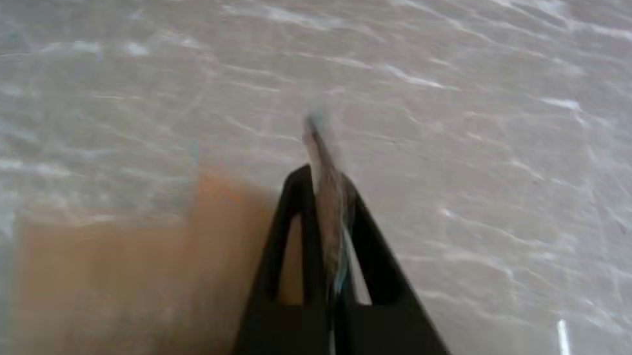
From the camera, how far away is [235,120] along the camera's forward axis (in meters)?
0.159

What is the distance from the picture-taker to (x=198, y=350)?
11.0 cm

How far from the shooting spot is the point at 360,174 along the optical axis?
15.2 centimetres

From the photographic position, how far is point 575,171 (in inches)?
6.42

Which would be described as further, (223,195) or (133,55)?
(133,55)

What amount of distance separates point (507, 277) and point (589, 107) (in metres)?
0.088

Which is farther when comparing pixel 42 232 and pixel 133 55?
pixel 133 55

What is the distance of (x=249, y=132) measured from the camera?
157 mm

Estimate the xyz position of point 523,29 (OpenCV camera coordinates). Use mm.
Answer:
(94, -67, 202)

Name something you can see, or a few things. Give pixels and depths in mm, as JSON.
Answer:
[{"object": "brown cardboard scrap", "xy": [139, 294], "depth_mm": 116}]

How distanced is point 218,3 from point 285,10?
0.032 m

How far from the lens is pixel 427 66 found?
0.604ft

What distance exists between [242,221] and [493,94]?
0.115 metres

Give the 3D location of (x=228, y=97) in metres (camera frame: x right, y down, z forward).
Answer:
(-0.035, -0.032, 0.166)

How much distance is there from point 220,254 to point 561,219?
11.6 centimetres

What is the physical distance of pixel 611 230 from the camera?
0.151 m

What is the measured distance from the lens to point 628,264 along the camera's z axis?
0.475ft

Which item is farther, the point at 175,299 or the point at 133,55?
the point at 133,55
